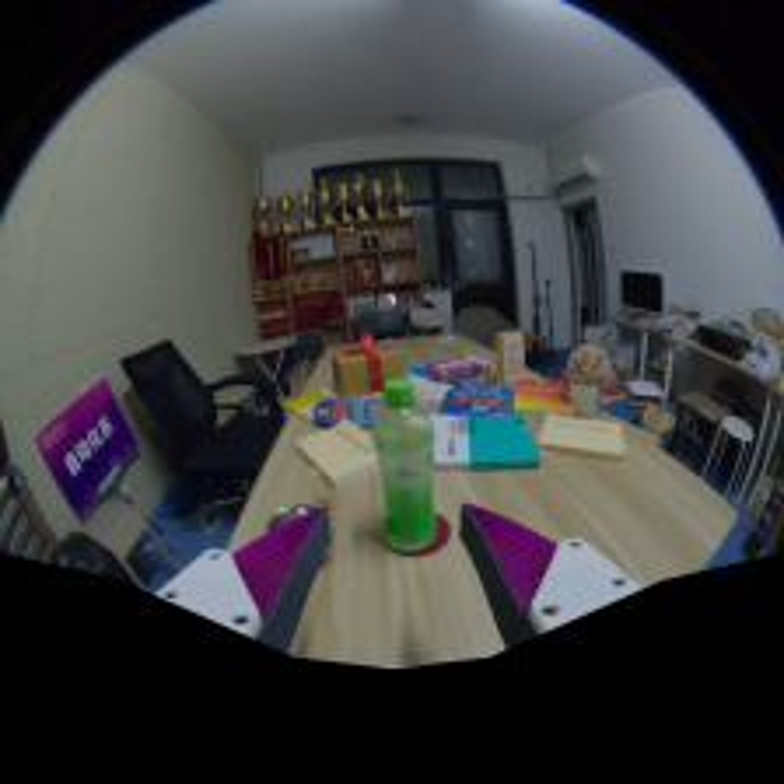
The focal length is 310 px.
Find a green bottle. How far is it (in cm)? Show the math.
Position in the image: (407, 467)
Endpoints: (380, 466), (433, 464)
Size in the image = √((433 − 380)² + (466 − 464)²) = 53 px
Physical size ≈ 5.2 cm
Depth = focal length × physical size / size in the image = 310 × 5.2 / 53 = 30.4 cm
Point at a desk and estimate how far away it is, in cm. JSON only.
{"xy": [614, 509], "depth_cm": 32.8}
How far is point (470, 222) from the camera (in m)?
3.069
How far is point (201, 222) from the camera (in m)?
1.731
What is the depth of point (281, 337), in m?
2.944
